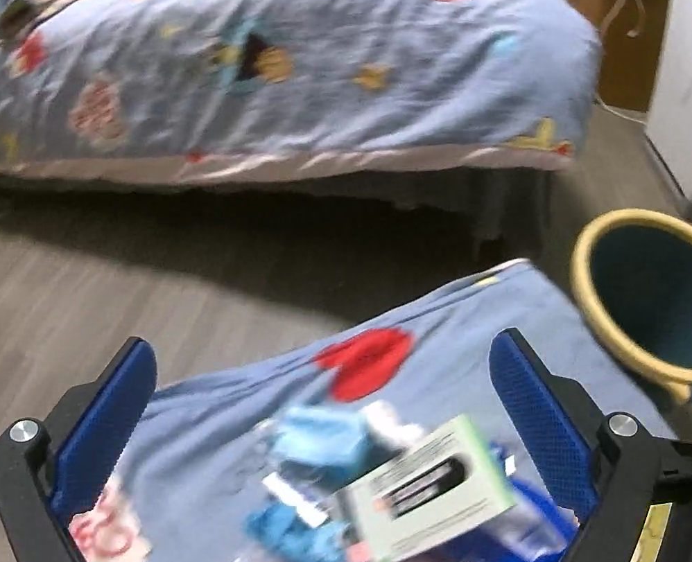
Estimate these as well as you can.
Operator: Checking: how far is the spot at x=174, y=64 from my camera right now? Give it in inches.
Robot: It's roughly 23.1 in from the lens.
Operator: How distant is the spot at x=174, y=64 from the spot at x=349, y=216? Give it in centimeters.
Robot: approx 46.4 cm
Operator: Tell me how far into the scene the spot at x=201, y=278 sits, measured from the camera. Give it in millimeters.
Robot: That's 791 mm.
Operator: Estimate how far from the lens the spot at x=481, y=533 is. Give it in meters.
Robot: About 0.243 m.
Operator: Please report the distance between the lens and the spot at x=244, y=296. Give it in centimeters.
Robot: Maybe 75.8 cm.
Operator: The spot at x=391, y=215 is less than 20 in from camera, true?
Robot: no
